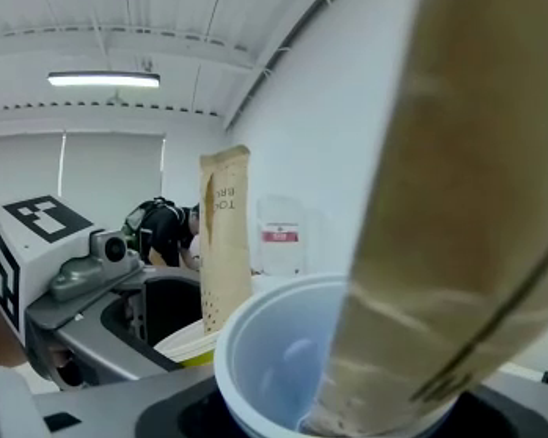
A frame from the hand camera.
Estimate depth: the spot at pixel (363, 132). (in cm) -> Looks like 98.8 cm.
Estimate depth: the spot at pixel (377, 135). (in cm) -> Looks like 89.7 cm.
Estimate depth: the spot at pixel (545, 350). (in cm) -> Looks like 31.6 cm.
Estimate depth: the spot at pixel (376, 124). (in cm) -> Looks like 91.2 cm.
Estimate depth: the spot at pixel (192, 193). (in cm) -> Looks like 400.7 cm.
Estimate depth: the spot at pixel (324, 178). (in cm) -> Looks like 128.0 cm.
